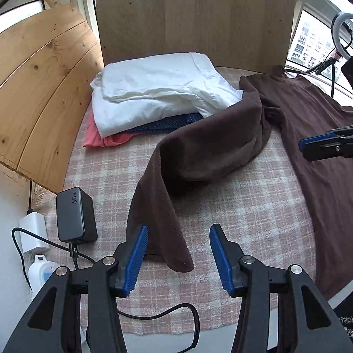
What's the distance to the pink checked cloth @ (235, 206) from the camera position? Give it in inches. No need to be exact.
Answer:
Around 8 in.
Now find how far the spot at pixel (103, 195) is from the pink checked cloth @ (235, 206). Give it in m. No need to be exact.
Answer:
Approximately 0.18 m.
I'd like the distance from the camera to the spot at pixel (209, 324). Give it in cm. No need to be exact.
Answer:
Approximately 14 cm.
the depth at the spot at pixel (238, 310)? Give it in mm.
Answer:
Around 145 mm.
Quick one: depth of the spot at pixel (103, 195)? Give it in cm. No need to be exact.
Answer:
I'd estimate 22 cm.
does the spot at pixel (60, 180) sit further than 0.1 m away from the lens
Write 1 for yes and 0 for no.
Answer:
1
